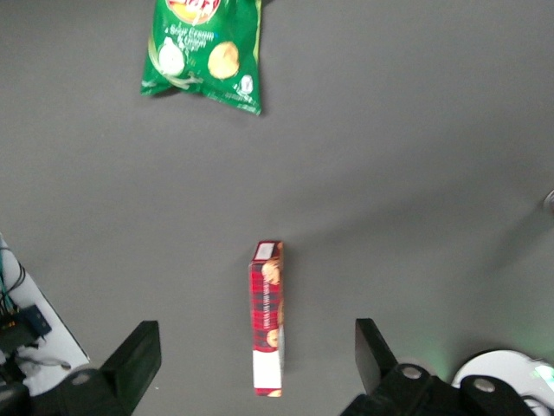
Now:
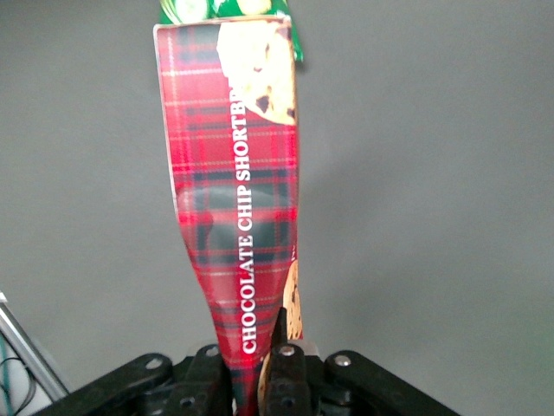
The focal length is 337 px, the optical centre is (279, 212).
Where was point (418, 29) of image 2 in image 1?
[357, 109]
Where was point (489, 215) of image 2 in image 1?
[374, 256]
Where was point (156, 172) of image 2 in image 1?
[135, 174]
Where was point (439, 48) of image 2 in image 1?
[370, 127]
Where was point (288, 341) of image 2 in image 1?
on the gripper
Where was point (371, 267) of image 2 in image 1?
[283, 273]
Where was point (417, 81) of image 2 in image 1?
[347, 149]
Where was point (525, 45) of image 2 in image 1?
[434, 141]
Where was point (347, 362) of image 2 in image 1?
on the gripper
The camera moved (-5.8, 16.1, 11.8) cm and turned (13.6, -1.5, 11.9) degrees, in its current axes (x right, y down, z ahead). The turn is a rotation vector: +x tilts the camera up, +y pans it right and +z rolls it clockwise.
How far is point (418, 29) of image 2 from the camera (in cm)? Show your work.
In image 1: (357, 109)
Lens distortion: small
With the camera's turn undone = (357, 109) rotated by (-13.6, 1.5, -11.9) degrees = (348, 177)
Disparity in y = 177 - 29 = 148 px
Pixels from centre = 177 - 212 = -35 px
Depth = (focal length × move down - pixels from centre × move ahead) / disparity = (337 × 16.1 - (-35) × 11.8) / 148 = (5425.7 - (-413)) / 148 = 5838.7 / 148 = 39.5 cm
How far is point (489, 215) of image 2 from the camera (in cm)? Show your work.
In image 1: (374, 256)
Lens distortion: small
With the camera's turn undone = (374, 256) rotated by (-13.6, 1.5, -11.9) degrees = (405, 318)
Disparity in y = 318 - 215 = 103 px
Pixels from centre = 318 - 212 = 106 px
Depth = (focal length × move down - pixels from centre × move ahead) / disparity = (337 × 16.1 - 106 × 11.8) / 103 = (5425.7 - 1250.8) / 103 = 4174.9 / 103 = 40.5 cm
